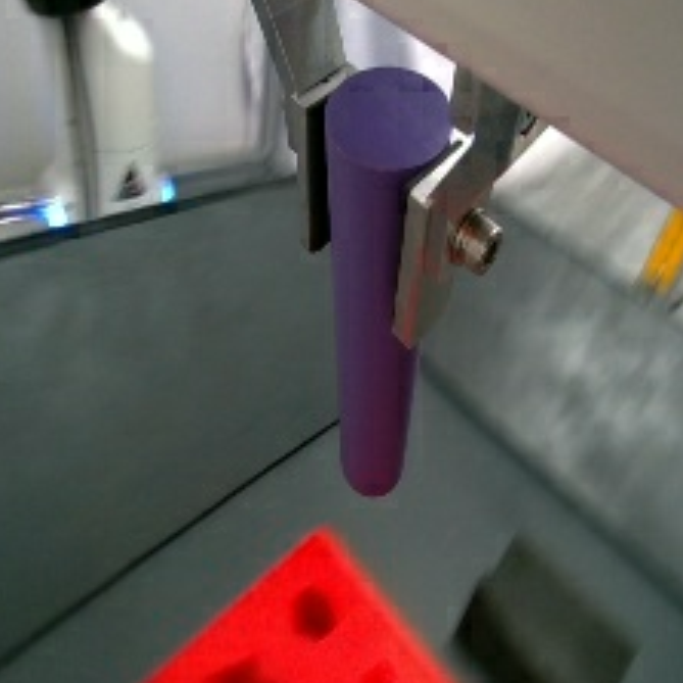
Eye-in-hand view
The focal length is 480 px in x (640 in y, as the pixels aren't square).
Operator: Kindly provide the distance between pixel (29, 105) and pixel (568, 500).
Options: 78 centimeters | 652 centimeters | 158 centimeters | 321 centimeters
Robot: 78 centimeters
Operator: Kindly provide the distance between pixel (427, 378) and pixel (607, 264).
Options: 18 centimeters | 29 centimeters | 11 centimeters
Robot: 29 centimeters
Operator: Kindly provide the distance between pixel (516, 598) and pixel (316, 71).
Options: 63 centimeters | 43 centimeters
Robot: 43 centimeters
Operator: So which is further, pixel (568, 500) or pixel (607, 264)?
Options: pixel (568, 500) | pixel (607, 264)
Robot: pixel (607, 264)
